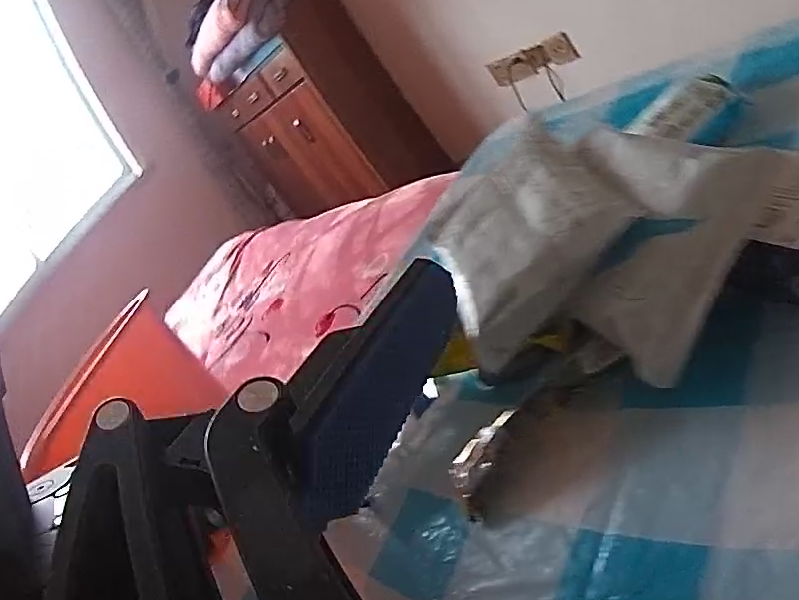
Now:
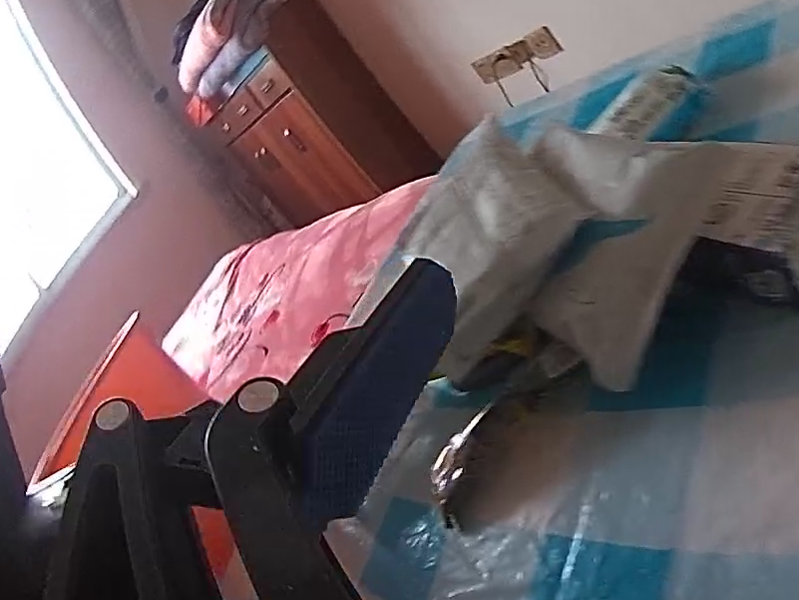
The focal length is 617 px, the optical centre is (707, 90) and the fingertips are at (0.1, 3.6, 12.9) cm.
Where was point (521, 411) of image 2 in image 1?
[552, 407]
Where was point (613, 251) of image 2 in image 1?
[664, 248]
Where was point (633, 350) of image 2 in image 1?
[680, 348]
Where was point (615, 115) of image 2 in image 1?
[654, 119]
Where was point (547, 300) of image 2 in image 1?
[591, 296]
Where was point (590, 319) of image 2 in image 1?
[636, 316]
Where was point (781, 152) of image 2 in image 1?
out of view
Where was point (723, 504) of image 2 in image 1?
[762, 501]
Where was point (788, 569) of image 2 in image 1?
out of view
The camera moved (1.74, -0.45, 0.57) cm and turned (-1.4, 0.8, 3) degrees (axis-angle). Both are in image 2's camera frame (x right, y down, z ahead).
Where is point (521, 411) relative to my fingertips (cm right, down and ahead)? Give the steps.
Match in image 1: (552, 407)
Lens distortion: too large to triangulate
Depth by eye ≈ 23.4 cm
Right of the camera ≈ -8.1 cm
Down from the camera ≈ 14.0 cm
From the fingertips = (right, down, depth) - fingertips = (-8.1, 14.0, 23.4) - (0.1, 3.6, 12.9) = (-8.2, 10.4, 10.5) cm
Would closing now pinch that exact spot? no
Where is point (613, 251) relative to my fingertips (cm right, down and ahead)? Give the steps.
Match in image 1: (664, 248)
Lens distortion: small
Without the rotation = (664, 248) rotated by (1.4, -0.8, -3) degrees = (664, 234)
Shift in x = 664 - 613 = 51 px
Pixels from centre = 664 - 707 = -43 px
Depth = (focal length * move right - pixels from centre * move ahead) / shift = (617 * 1.74 - (-43) * 0.57) / 51 = (1073.58 - (-24.51)) / 51 = 1098.09 / 51 = 21.5 cm
Right of the camera ≈ -3.4 cm
Down from the camera ≈ 5.7 cm
From the fingertips = (right, down, depth) - fingertips = (-3.4, 5.7, 21.5) - (0.1, 3.6, 12.9) = (-3.5, 2.1, 8.6) cm
Would closing now pinch that exact spot? no
